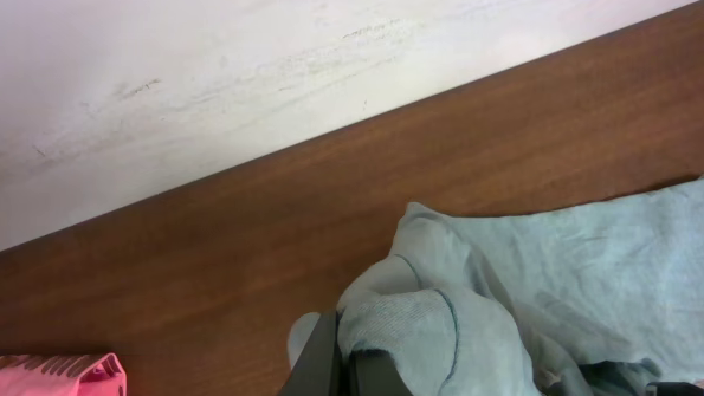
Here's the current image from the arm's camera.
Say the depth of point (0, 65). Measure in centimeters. 24.2 cm.
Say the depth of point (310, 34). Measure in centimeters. 30.9 cm.
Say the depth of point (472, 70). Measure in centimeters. 44.4 cm.
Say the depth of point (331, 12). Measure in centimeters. 29.6 cm.
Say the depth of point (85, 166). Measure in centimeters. 36.3 cm.
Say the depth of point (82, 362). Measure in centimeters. 36.8 cm.
